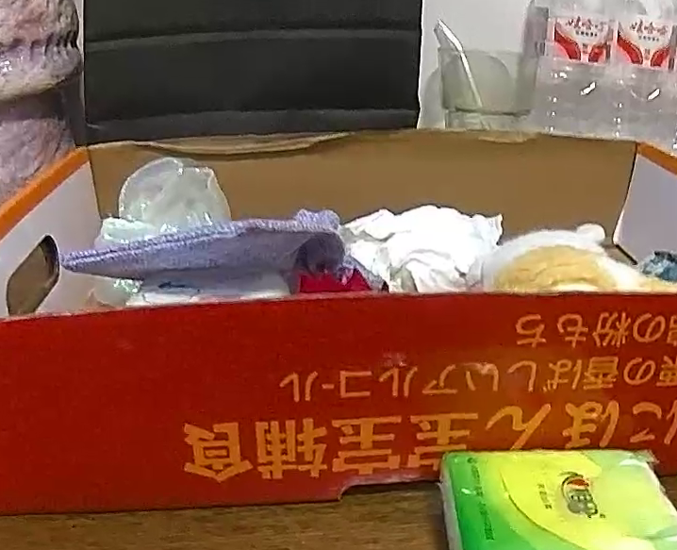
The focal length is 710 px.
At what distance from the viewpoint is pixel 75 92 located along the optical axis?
582mm

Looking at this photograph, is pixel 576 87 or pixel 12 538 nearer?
pixel 12 538

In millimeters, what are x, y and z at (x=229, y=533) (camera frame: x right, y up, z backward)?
(-34, -75, -198)

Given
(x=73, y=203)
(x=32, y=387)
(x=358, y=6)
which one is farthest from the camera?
(x=358, y=6)

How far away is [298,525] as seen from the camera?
0.656 ft

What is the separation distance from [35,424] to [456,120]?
1.578 feet

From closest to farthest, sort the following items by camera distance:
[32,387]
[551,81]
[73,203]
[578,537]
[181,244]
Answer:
[578,537], [32,387], [181,244], [73,203], [551,81]

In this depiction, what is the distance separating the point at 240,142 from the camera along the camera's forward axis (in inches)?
15.34

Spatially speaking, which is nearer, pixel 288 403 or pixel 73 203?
pixel 288 403

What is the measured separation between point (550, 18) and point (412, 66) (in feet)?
0.504

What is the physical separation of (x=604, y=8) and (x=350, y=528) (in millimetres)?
536

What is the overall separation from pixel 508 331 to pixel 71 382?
4.74 inches

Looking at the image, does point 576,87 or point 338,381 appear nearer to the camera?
point 338,381

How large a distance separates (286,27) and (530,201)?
228 millimetres

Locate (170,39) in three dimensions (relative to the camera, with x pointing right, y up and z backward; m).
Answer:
(-0.128, 0.181, -0.504)

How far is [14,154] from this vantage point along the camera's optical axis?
532 mm

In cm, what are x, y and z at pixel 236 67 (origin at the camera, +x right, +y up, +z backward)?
(-7.8, 15.8, -51.3)

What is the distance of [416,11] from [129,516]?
41.3 centimetres

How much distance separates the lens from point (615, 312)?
0.604 feet

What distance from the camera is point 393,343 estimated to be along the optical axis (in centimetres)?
18.5

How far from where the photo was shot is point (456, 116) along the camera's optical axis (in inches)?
23.40

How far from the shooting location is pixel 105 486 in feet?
0.657

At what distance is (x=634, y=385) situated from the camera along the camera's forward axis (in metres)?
0.195
